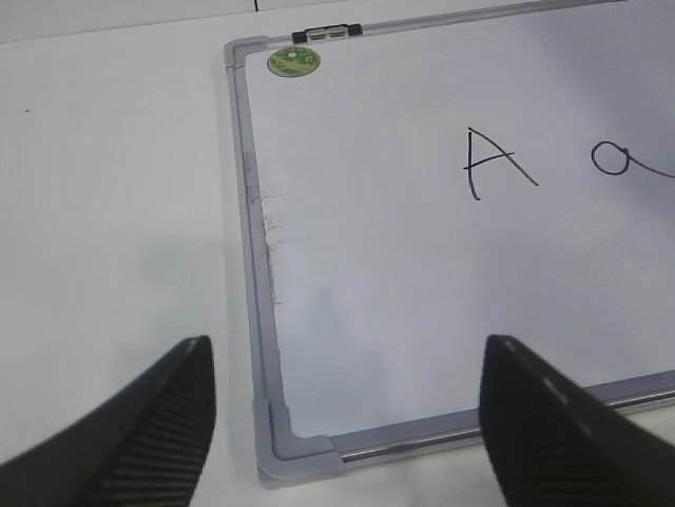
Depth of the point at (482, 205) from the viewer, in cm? About 40.0 cm.
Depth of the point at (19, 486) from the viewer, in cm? About 6.5 cm.
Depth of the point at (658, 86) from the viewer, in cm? About 48.2 cm.
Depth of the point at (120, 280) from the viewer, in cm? About 37.5 cm.
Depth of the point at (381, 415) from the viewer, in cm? About 30.2 cm.
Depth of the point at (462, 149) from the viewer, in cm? About 43.9 cm.
